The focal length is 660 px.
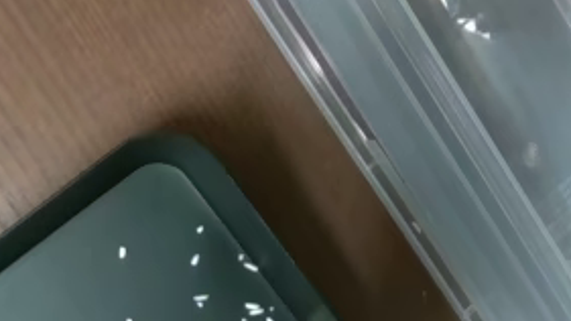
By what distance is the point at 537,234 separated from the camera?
209 millimetres

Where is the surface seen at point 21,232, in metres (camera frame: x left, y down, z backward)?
(0.105, 0.029, -0.257)

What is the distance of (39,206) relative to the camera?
10.17 inches

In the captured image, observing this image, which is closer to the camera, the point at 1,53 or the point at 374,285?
the point at 1,53

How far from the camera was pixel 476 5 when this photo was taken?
0.315 m

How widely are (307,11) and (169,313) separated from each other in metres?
0.142

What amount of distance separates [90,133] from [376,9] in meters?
0.129

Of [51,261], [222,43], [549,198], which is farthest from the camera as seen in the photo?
[549,198]

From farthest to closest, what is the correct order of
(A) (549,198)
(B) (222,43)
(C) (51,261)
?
1. (A) (549,198)
2. (B) (222,43)
3. (C) (51,261)

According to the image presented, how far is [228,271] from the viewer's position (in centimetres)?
28.2

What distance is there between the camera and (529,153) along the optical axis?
31.8 cm

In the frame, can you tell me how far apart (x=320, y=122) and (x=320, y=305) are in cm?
8.1

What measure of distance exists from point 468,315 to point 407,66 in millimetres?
145

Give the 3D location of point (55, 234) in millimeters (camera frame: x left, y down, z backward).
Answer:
(94, 30, -265)

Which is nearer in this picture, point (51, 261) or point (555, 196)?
point (51, 261)

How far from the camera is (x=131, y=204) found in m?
0.273

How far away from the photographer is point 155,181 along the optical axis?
0.906 feet

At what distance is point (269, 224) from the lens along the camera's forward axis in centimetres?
28.9

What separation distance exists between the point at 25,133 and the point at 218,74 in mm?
83

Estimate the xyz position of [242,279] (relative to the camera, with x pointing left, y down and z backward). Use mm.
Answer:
(19, 52, -283)

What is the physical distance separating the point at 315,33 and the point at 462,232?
0.109 m

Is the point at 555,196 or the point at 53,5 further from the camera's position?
the point at 555,196

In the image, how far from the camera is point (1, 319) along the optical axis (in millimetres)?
258
